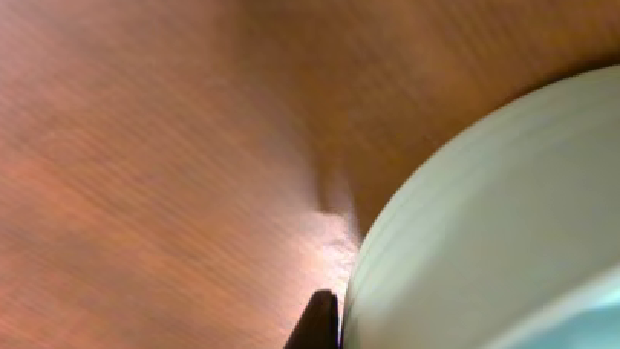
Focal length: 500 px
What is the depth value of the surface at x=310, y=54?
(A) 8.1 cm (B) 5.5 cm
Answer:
(A) 8.1 cm
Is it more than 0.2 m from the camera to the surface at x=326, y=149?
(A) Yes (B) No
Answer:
(B) No
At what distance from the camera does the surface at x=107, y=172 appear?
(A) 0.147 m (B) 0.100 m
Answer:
(B) 0.100 m
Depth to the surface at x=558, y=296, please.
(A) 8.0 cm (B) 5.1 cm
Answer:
(B) 5.1 cm
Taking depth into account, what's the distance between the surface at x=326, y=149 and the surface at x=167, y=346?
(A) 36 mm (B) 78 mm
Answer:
(B) 78 mm
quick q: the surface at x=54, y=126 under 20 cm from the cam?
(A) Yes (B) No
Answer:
(A) Yes
